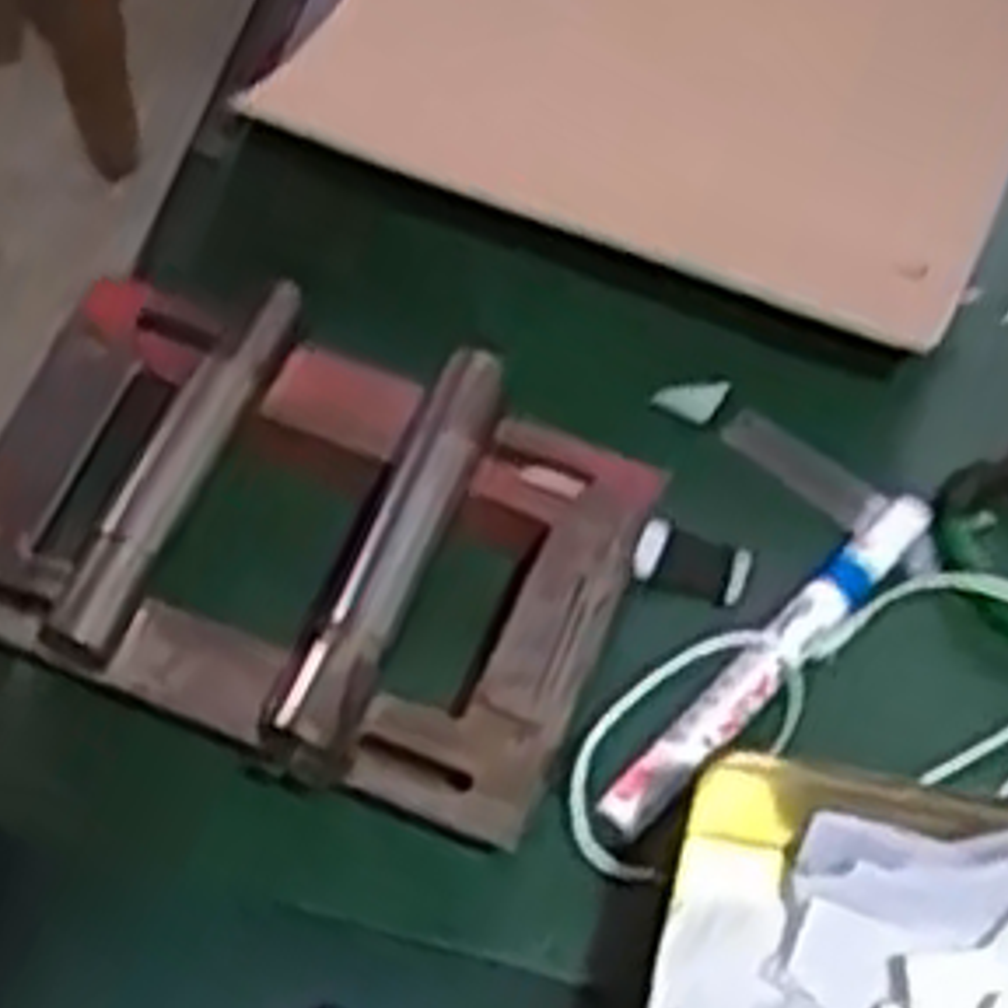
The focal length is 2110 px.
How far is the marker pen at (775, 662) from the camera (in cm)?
62.5
